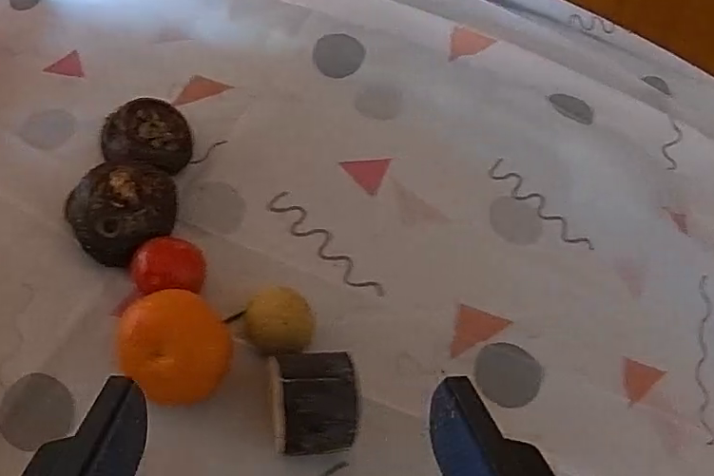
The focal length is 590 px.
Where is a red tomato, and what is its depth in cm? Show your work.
Position in the image: (164, 263)
Opposite edges: (130, 266), (205, 263)
Apparent size = √((205 - 130)² + (266 - 263)²) = 75 px
Physical size ≈ 3.0 cm
Depth = focal length · physical size / apparent size = 590 · 3.0 / 75 = 23.6 cm
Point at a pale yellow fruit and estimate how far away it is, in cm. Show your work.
Position in the image: (280, 323)
Opposite edges: (245, 323), (314, 316)
Apparent size = √((314 - 245)² + (323 - 316)²) = 69 px
Physical size ≈ 2.6 cm
Depth = focal length · physical size / apparent size = 590 · 2.6 / 69 = 22.2 cm
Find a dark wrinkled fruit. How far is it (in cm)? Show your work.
Position in the image: (122, 203)
Opposite edges: (78, 241), (167, 173)
Apparent size = √((167 - 78)² + (241 - 173)²) = 112 px
Physical size ≈ 4.9 cm
Depth = focal length · physical size / apparent size = 590 · 4.9 / 112 = 25.8 cm
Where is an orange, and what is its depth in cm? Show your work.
Position in the image: (175, 340)
Opposite edges: (131, 304), (215, 388)
Apparent size = √((215 - 131)² + (388 - 304)²) = 119 px
Physical size ≈ 4.2 cm
Depth = focal length · physical size / apparent size = 590 · 4.2 / 119 = 20.8 cm
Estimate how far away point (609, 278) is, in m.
0.263
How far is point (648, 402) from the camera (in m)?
0.221
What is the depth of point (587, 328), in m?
0.245
